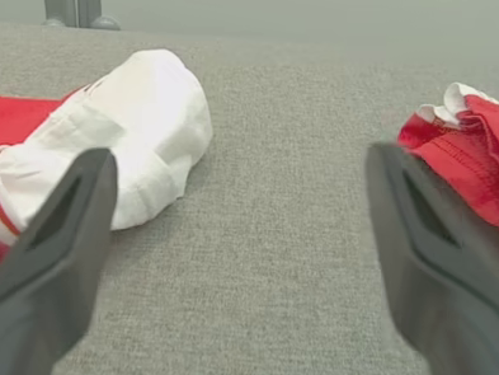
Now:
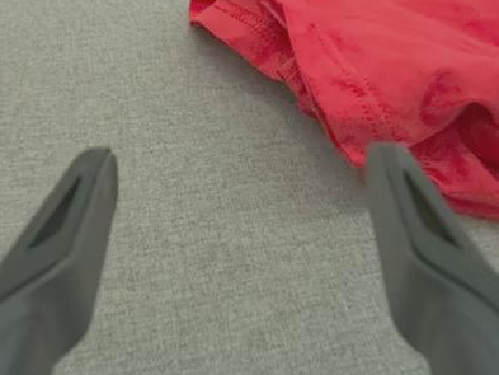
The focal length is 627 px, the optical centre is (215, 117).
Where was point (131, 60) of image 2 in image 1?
[347, 176]
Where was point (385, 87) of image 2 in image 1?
out of view
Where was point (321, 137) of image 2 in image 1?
out of view
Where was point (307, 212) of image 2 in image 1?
out of view
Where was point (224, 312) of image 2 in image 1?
out of view
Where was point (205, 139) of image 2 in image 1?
hidden
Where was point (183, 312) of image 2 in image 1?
out of view
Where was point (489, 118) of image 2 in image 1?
out of view
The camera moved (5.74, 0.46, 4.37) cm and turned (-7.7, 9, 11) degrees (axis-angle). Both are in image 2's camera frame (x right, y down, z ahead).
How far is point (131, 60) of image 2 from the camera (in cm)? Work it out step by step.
In image 1: (347, 176)
Lens distortion: small
Corrected for the turn = (347, 176) rotated by (7.7, -9, -11) degrees = (248, 75)
Parallax in x = 248 - 131 = 117 px
Pixels from centre = 248 - 215 = 33 px
Depth = (focal length × move right - pixels from centre × move ahead) / parallax = (627 × 5.74 - 33 × 4.37) / 117 = (3598.98 - 144.21) / 117 = 3454.77 / 117 = 29.5 cm
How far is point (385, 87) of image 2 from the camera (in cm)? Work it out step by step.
In image 1: out of view, so can't triangulate
Depth ≈ 20.3 cm
